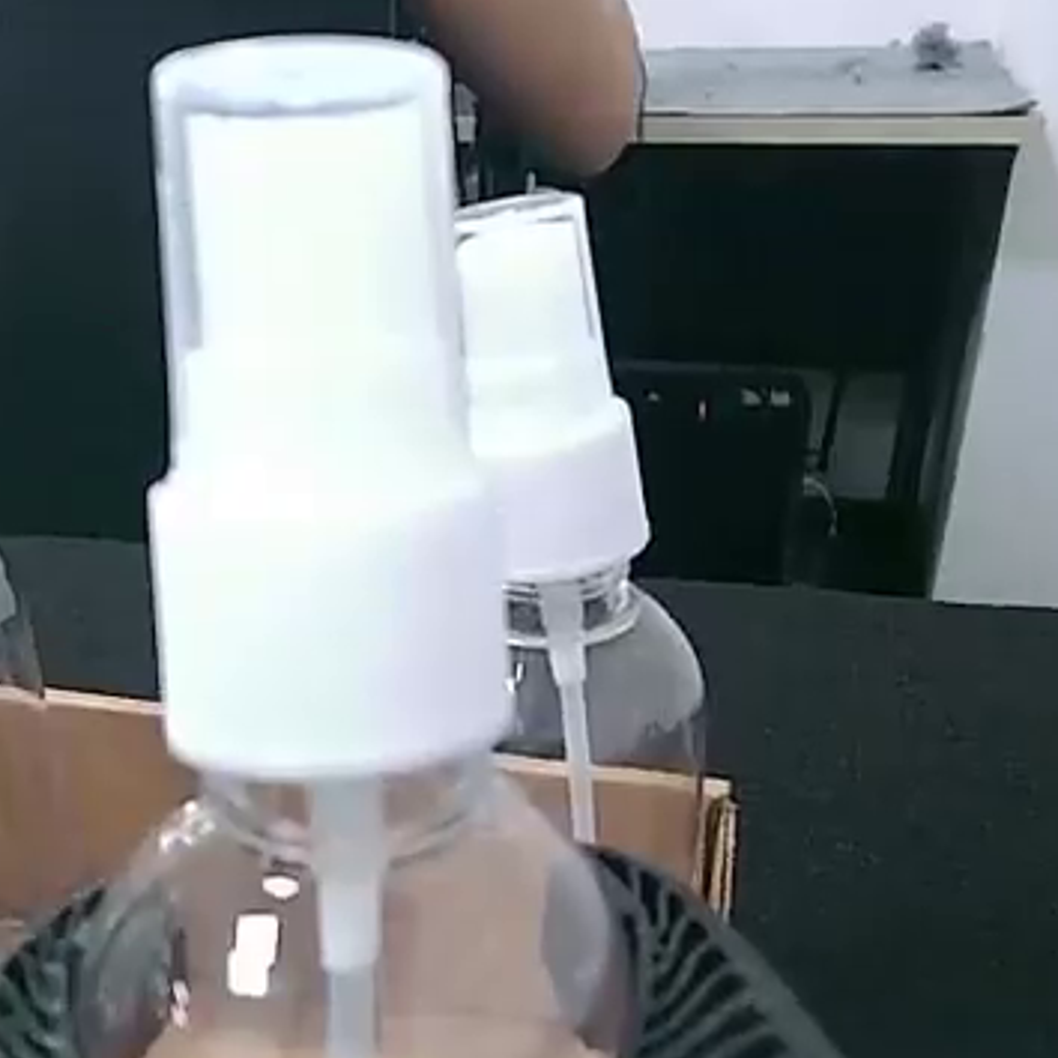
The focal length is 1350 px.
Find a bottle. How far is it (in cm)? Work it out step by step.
Pixel: (605, 667)
Opposite edges: (550, 191), (608, 762)
Apparent span = √((608 − 550)² + (762 − 191)²) = 574 px
Physical span ≈ 7.1 cm
Depth = focal length × physical span / apparent span = 1350 × 7.1 / 574 = 16.7 cm
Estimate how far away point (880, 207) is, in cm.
157.7
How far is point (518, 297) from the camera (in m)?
0.152
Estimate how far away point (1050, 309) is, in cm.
155.1
